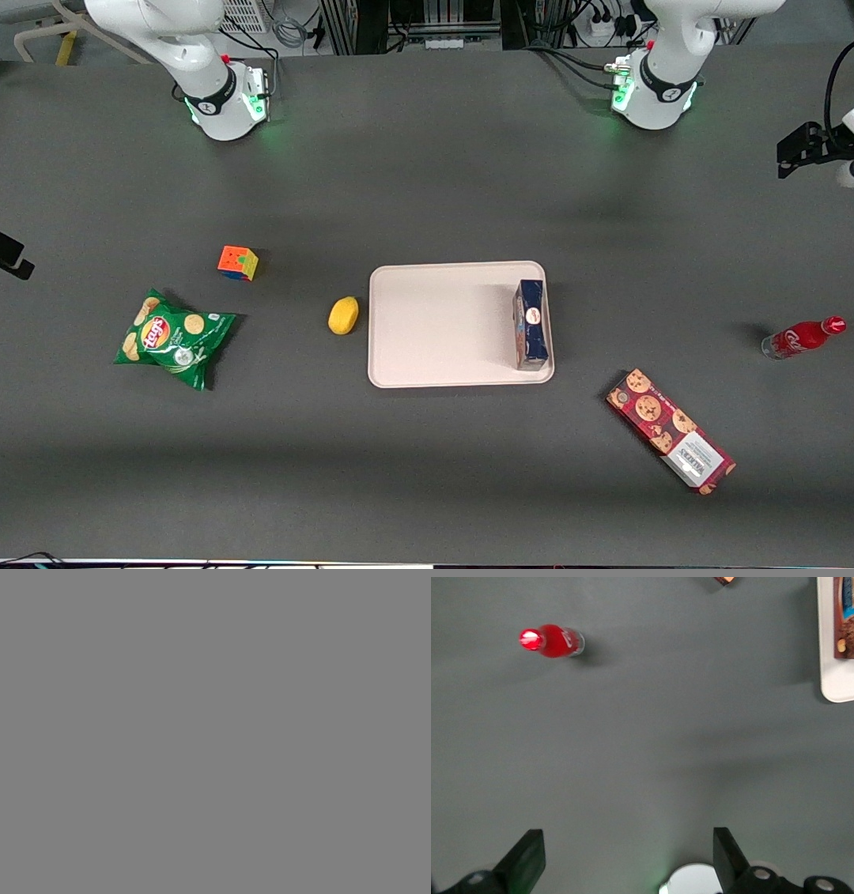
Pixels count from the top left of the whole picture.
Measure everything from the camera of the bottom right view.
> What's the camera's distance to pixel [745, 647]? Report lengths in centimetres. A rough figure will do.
~55 centimetres
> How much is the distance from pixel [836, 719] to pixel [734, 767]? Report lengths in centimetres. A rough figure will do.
~22 centimetres
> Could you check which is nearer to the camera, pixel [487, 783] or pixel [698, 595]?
pixel [698, 595]
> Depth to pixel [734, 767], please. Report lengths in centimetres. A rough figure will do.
~62 centimetres
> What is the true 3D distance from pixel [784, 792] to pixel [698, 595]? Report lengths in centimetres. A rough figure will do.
~45 centimetres
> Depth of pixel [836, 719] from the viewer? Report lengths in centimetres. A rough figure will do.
~58 centimetres
